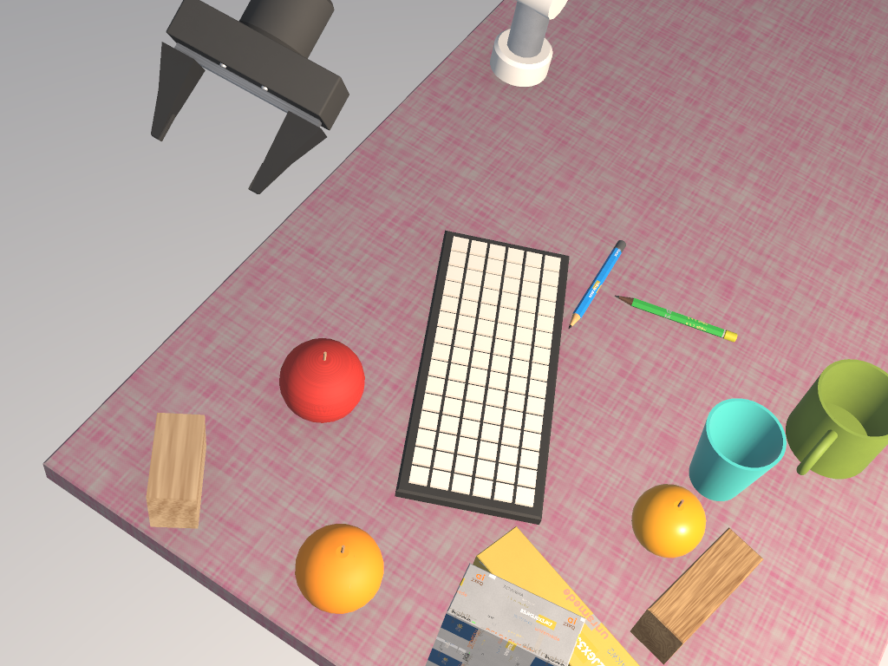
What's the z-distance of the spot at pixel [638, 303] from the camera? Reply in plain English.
Around 118.0 cm.
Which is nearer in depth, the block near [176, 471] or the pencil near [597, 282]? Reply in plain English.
The block.
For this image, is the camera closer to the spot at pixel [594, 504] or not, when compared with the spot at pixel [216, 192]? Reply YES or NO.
YES
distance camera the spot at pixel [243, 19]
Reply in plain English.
Maybe 83.8 cm.
